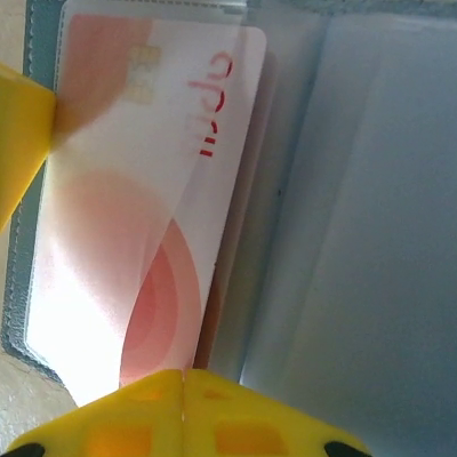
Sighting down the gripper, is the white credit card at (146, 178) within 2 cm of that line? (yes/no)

No.

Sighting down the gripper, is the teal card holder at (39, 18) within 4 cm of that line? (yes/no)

No.

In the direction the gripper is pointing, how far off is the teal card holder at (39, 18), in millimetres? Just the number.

57

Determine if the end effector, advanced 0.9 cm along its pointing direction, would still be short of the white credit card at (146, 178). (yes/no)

Yes.

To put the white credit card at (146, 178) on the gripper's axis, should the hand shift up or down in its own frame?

up

